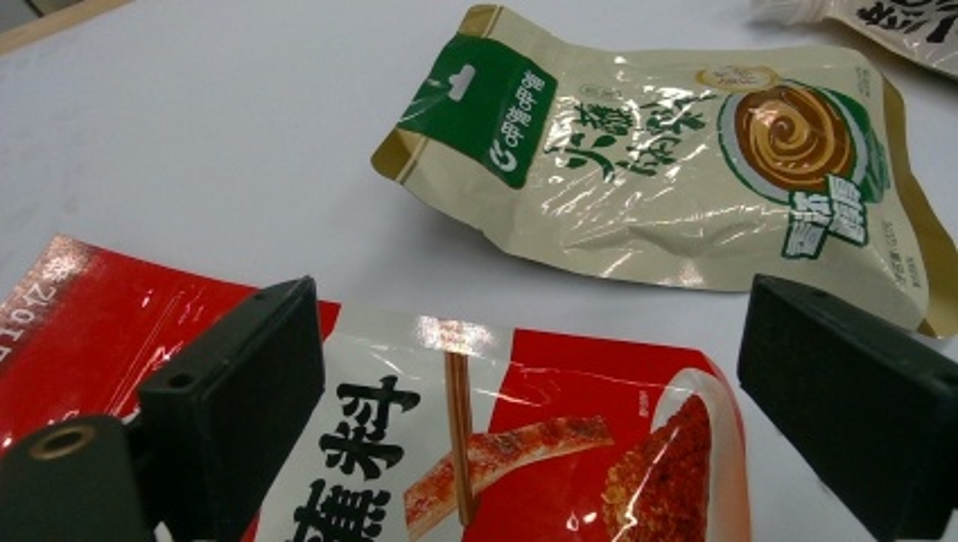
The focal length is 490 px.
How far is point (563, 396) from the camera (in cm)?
12.4
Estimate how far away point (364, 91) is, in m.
0.228
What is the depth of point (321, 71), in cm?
24.0
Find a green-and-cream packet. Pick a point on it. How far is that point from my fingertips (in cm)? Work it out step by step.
Where the fingertips would meet: pixel (524, 299), depth ≈ 11.2 cm
Green-and-cream packet: pixel (667, 170), depth ≈ 16.5 cm
Forward = object depth − fingertip depth = 16.5 − 11.2 = 5.3 cm
Right of the fingertips ≈ 5.4 cm
Down from the fingertips ≈ -4.0 cm
Straight-line distance = √(forward² + right² + down²) = √(5.3² + 5.4² + (-4.0)²) = 8.6 cm
